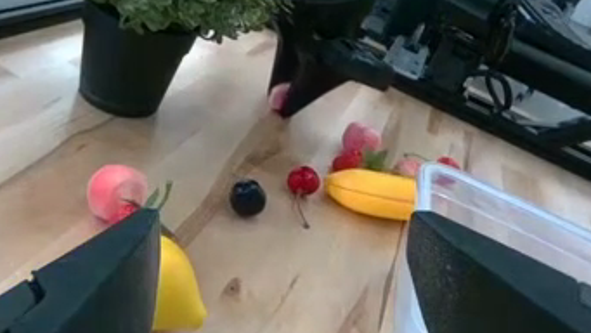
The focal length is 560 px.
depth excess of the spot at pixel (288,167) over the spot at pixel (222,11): 113 millimeters.
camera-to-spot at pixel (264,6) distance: 382 millimeters.
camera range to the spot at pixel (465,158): 639 millimeters.
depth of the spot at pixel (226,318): 317 millimeters.
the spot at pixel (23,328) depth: 60 millimeters.
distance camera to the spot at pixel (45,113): 414 millimeters.
